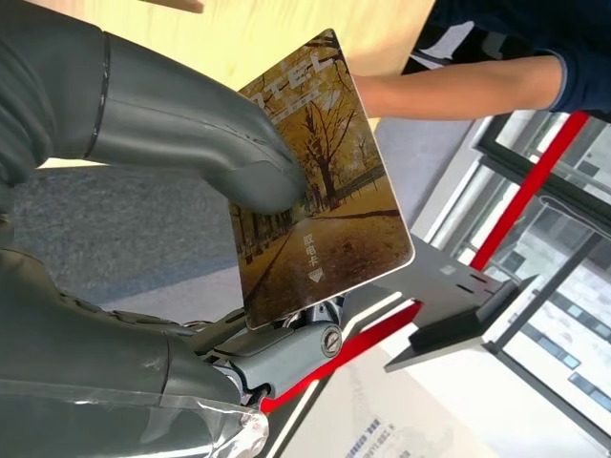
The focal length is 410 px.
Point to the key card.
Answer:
[322, 181]

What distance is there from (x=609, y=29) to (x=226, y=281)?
5.934 ft

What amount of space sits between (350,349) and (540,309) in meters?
3.190

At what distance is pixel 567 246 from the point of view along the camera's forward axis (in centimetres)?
338.9

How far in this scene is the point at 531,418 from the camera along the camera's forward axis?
3232mm

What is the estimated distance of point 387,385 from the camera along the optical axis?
3.267m

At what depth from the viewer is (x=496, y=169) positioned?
360.5 cm

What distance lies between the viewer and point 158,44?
31.3 cm

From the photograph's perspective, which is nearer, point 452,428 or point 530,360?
point 452,428

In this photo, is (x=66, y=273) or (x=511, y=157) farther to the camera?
(x=511, y=157)

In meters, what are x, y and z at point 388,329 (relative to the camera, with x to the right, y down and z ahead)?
(0.234, 0.285, 1.164)

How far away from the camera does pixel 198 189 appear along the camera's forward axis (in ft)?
5.073

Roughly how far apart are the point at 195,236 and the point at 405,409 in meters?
2.371

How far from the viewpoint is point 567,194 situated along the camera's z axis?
3.099 m

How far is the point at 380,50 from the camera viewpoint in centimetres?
51.0

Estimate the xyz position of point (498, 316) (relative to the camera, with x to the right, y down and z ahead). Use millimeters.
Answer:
(471, 213, 1006)

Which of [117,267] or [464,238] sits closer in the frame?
[117,267]

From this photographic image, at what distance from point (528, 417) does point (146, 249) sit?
127.05 inches
